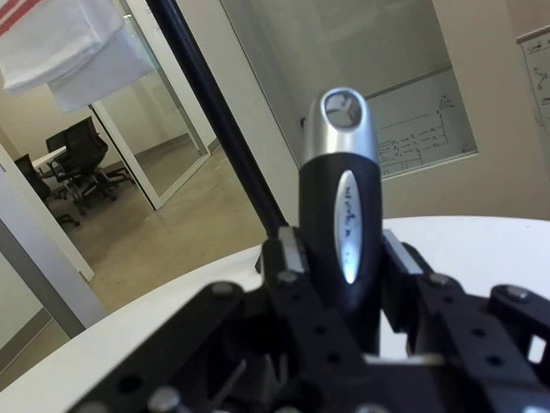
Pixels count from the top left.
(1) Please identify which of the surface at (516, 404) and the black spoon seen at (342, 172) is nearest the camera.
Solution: The surface at (516, 404)
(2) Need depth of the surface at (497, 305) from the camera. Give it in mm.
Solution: About 122 mm
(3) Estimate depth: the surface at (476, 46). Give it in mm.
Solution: About 1352 mm
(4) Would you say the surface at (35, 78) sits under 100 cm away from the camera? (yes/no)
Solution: Yes
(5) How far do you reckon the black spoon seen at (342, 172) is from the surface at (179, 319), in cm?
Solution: About 6.7 cm
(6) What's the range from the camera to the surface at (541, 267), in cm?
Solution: About 36.7 cm
